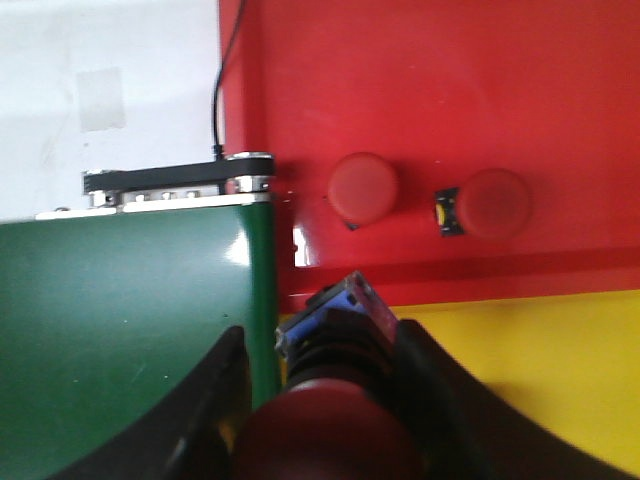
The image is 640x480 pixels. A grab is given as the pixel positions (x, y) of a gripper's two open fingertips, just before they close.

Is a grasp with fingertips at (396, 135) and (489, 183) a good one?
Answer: No

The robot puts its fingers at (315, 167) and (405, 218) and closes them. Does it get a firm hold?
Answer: Yes

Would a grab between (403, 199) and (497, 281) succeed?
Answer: No

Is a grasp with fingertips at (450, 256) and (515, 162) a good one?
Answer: Yes

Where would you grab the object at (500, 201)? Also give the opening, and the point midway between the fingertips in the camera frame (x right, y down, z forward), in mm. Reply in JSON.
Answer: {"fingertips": [[471, 154], [485, 258]], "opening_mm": 59, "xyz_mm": [91, -12, 278]}

